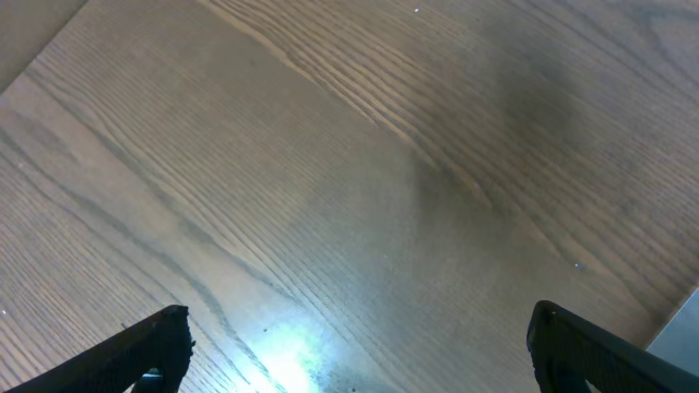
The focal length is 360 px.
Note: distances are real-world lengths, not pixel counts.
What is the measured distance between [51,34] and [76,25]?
0.106 feet

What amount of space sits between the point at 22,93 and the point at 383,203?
43.8 centimetres

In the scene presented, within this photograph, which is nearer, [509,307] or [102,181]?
[509,307]

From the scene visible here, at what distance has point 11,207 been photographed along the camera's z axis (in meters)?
0.383

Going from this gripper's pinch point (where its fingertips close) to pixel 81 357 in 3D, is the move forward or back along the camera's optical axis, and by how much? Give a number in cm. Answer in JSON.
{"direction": "back", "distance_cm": 3.0}

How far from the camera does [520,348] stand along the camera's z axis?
0.311m

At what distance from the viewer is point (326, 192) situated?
0.353 m

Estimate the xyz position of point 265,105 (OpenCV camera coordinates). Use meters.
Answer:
(-0.091, -0.098, 0.376)

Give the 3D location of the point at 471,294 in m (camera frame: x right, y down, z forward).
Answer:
(0.109, 0.088, 0.323)

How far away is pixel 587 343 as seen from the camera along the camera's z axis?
0.072m

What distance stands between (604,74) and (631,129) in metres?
0.060

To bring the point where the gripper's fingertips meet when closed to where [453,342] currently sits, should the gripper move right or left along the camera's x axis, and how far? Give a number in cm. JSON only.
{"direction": "right", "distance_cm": 9.2}

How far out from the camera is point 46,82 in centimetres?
40.8

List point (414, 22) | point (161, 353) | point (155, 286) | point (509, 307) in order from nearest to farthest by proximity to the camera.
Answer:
point (161, 353)
point (509, 307)
point (155, 286)
point (414, 22)

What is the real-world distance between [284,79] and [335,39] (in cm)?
7.0

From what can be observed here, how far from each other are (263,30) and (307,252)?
0.251 meters

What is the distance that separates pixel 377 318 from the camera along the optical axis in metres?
0.327

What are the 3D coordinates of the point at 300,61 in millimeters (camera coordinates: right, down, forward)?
(-55, -146, 381)

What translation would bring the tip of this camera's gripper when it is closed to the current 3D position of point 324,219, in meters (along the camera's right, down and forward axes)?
(-0.026, -0.012, 0.252)

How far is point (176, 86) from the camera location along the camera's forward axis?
1.280 ft

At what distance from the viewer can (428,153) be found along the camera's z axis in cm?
35.1

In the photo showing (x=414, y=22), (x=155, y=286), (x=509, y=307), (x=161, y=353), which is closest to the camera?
(x=161, y=353)

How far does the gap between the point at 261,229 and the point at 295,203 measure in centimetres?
4.2

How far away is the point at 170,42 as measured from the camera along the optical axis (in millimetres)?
401

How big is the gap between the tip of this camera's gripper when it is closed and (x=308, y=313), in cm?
25.2

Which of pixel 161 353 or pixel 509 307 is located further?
pixel 509 307

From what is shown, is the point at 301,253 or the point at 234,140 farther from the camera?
the point at 234,140
